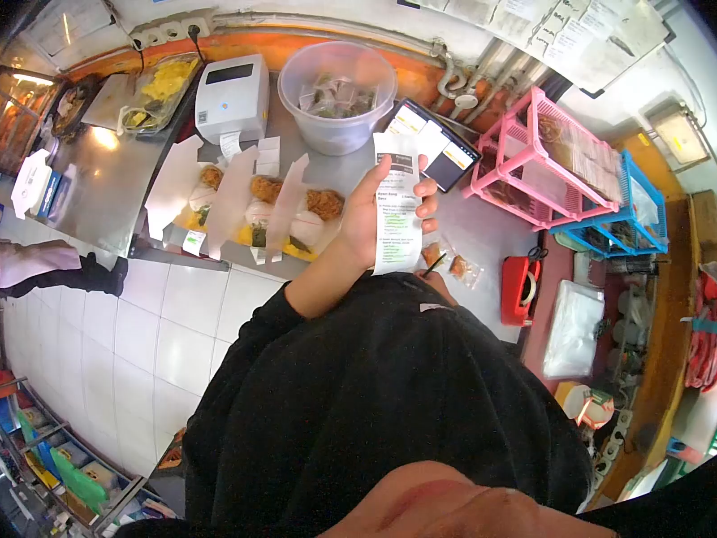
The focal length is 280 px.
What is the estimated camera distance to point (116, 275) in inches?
49.52

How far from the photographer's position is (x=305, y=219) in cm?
67.3

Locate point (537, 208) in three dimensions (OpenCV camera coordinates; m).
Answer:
(0.586, -0.201, 0.750)

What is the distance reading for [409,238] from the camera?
0.313m

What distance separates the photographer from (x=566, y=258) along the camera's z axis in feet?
2.346

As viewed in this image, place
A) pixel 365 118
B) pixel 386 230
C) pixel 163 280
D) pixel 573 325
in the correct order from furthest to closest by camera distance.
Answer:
1. pixel 163 280
2. pixel 573 325
3. pixel 365 118
4. pixel 386 230

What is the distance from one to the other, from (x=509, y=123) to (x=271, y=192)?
2.057 ft

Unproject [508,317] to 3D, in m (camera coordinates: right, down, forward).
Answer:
(0.432, 0.138, 0.703)

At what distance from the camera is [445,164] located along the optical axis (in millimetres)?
679

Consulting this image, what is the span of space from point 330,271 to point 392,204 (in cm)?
11.4

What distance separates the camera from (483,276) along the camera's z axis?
2.404 feet

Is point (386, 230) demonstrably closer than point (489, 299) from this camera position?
Yes

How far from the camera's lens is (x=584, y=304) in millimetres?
679

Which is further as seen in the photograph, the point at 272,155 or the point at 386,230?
the point at 272,155

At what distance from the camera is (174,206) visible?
0.578 metres

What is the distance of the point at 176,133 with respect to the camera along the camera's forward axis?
0.588m

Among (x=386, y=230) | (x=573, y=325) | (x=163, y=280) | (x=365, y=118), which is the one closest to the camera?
(x=386, y=230)

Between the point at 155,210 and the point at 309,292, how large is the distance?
47.5 centimetres

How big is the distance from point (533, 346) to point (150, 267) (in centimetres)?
197.6

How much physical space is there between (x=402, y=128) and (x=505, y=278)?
0.503 m

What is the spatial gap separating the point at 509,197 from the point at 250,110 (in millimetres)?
743

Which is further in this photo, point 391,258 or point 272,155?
point 272,155

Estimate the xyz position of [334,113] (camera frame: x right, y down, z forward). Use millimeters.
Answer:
(-60, -399, 625)
